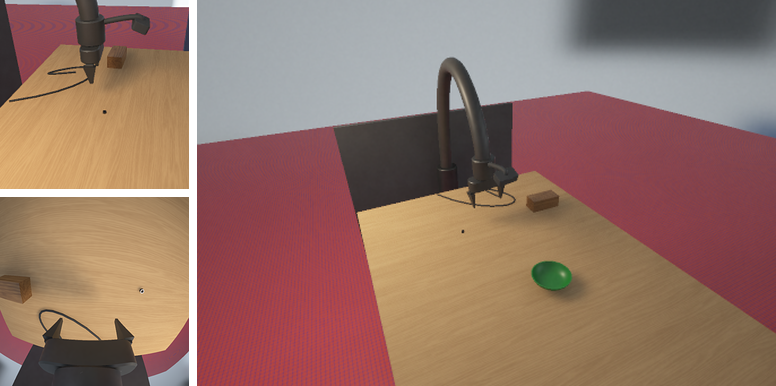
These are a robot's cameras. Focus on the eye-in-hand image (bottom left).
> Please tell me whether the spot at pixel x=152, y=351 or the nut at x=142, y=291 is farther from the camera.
spot at pixel x=152, y=351
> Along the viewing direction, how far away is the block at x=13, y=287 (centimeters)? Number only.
15.4
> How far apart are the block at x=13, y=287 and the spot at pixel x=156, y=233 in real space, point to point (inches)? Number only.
12.8
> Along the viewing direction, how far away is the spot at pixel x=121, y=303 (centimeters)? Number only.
21.4
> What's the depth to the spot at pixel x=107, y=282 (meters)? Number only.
0.195
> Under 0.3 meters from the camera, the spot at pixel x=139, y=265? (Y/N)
Y.
